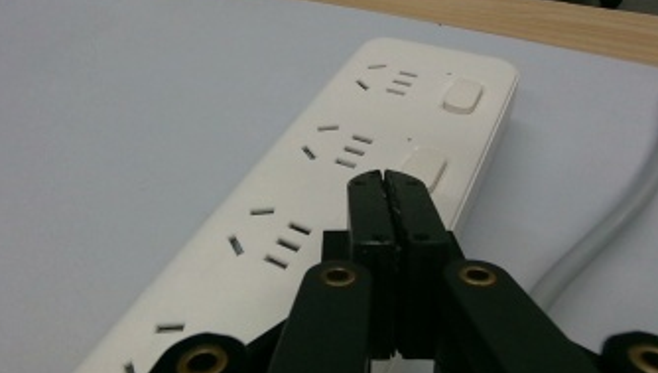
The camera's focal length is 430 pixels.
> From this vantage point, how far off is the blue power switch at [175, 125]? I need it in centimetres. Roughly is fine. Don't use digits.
Not in the image.
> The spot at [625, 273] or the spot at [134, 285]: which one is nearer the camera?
The spot at [625, 273].
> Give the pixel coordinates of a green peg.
No green peg visible.
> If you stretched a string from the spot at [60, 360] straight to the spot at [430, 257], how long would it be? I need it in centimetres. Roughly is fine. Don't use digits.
Thirteen centimetres.
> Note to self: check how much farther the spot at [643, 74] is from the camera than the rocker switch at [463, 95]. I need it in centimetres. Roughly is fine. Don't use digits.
Four centimetres.
